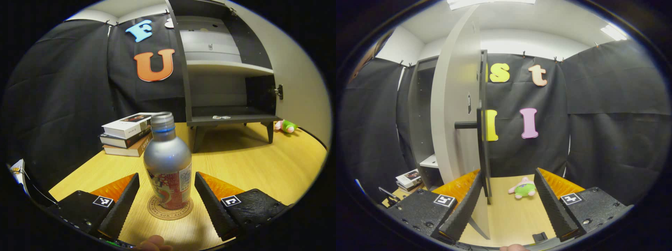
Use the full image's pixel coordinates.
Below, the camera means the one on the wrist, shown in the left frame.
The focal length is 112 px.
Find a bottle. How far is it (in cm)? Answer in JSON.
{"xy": [167, 164], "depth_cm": 11.2}
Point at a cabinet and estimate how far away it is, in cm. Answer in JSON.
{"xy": [226, 86], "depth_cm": 47.2}
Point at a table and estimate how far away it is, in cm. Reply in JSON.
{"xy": [261, 164], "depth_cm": 24.0}
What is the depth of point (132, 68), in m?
0.698
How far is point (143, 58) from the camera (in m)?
0.663
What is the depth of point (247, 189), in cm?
17.3
